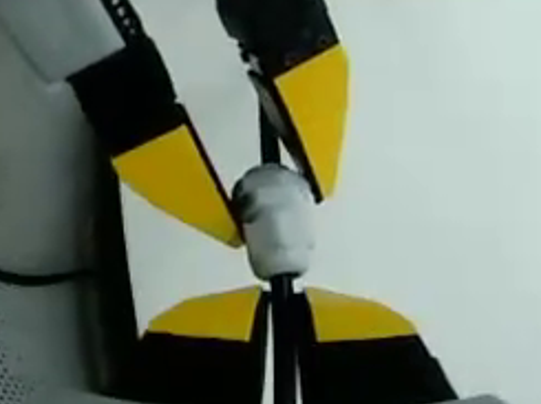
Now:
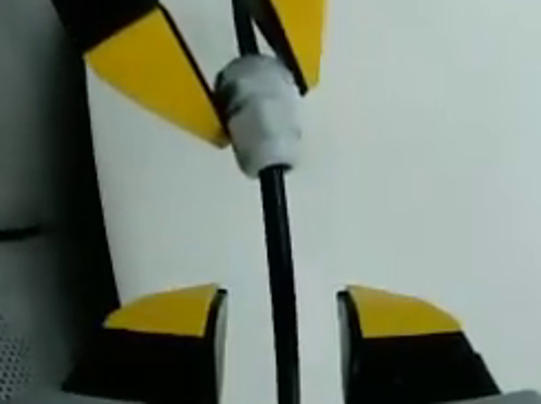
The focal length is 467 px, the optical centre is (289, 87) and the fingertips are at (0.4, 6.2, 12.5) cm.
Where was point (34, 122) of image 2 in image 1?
[54, 177]
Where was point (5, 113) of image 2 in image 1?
[25, 167]
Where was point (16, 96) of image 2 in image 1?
[37, 151]
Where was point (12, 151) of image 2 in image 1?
[31, 203]
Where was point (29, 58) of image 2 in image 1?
[50, 118]
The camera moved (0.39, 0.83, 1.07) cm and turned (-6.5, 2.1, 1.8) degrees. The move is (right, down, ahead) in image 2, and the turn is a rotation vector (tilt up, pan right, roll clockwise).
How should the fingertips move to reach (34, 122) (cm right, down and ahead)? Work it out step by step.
In image 1: (54, 177)
Lens distortion: too large to triangulate
Depth by eye ≈ 23.3 cm
Right of the camera ≈ -14.2 cm
Down from the camera ≈ 2.0 cm
From the fingertips = (right, down, depth) - fingertips = (-14.2, 2.0, 23.3) - (0.4, 6.2, 12.5) = (-14.6, -4.2, 10.8) cm
Between the fingers? no
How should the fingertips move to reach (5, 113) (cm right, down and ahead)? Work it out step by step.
In image 1: (25, 167)
Lens distortion: too large to triangulate
Depth by eye ≈ 22.1 cm
Right of the camera ≈ -15.5 cm
Down from the camera ≈ 1.5 cm
From the fingertips = (right, down, depth) - fingertips = (-15.5, 1.5, 22.1) - (0.4, 6.2, 12.5) = (-15.9, -4.7, 9.6) cm
Between the fingers? no
